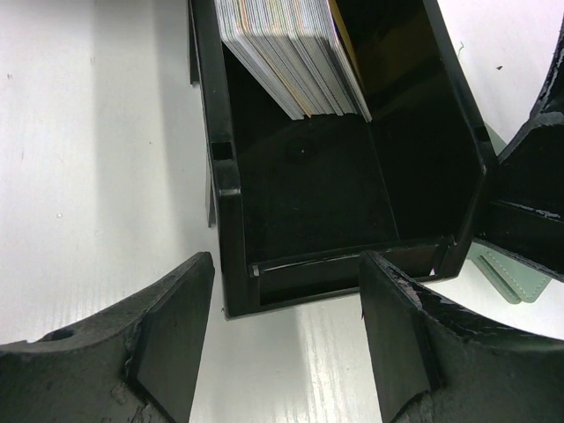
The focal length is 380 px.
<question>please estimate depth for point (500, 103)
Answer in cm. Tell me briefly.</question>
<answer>About 28 cm.</answer>
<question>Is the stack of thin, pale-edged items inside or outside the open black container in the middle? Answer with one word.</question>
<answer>Inside</answer>
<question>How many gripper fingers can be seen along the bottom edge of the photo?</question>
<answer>Two</answer>
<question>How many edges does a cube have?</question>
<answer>Twelve edges</answer>
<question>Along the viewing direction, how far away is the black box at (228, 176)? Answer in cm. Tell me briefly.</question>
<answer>Close to 13 cm.</answer>
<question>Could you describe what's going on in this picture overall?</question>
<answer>An open black container sits on a white surface, with a bundle of thin, light-edged items packed at its far end. Two dark gripper fingers reach in from the bottom of the view. At the right there is part of another black object, with something pale green beneath it.</answer>
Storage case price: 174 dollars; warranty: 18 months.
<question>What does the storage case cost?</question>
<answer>The storage case costs 174 dollars.</answer>
